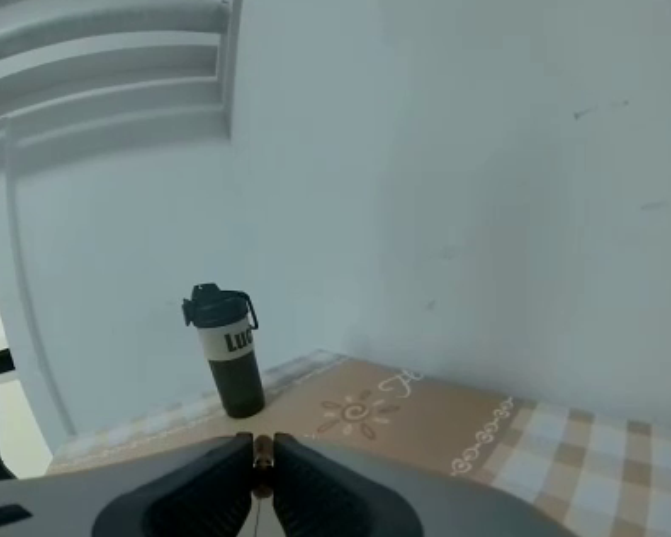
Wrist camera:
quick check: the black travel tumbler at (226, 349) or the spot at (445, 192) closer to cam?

black travel tumbler at (226, 349)

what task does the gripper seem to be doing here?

likely reaching for a tumbler

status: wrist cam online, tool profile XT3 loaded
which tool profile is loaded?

The loaded tool profile is XT3.

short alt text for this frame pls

Lidded tumbler on a patterned tablecloth

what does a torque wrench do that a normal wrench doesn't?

It lets you tighten a fastener to a specific torque.

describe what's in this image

A gripper points toward a dark and white lidded tumbler standing on a table with a brown and checkered cloth, next to a plain pale wall.

